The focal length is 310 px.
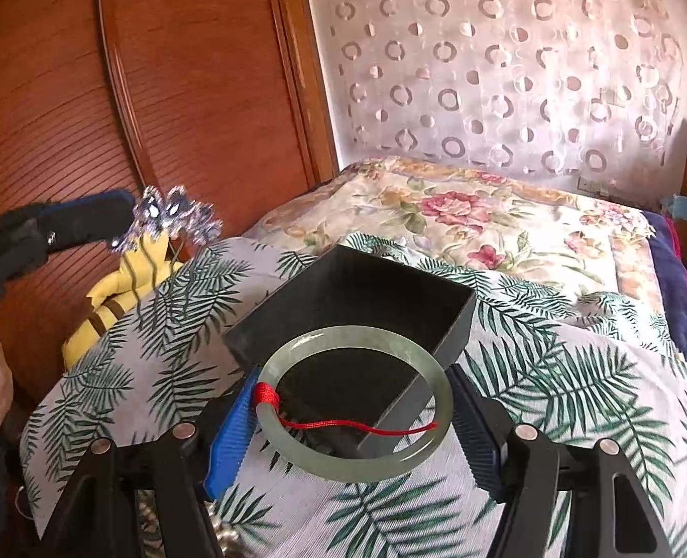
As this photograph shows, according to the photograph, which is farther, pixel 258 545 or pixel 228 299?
pixel 228 299

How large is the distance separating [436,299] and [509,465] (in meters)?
0.158

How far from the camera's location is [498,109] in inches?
57.73

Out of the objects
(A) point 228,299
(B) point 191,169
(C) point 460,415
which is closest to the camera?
(C) point 460,415

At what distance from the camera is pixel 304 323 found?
25.7 centimetres

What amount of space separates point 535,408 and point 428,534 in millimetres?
110

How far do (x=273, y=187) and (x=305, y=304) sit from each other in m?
1.038

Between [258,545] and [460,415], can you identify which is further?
[258,545]

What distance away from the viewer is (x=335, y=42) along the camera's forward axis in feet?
5.554

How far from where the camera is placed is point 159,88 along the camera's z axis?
663mm

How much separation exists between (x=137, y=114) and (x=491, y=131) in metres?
1.806

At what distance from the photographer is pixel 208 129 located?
0.867 metres

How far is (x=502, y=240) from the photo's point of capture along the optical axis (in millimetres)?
798

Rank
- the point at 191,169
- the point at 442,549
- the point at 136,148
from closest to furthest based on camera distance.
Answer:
the point at 442,549, the point at 136,148, the point at 191,169

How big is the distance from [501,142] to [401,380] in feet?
6.319

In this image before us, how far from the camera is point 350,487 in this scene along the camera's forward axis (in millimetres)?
157

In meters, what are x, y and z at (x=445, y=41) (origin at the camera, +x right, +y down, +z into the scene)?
(0.581, -1.420, 1.361)

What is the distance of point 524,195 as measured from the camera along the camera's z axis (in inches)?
39.37

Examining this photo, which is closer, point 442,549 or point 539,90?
point 442,549

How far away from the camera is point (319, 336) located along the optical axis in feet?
0.437

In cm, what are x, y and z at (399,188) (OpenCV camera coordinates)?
(21.4, -35.0, 115.1)

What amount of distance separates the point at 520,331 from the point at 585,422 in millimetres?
96

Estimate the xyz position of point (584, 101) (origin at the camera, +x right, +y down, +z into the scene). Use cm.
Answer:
(132.5, -101.7, 110.8)
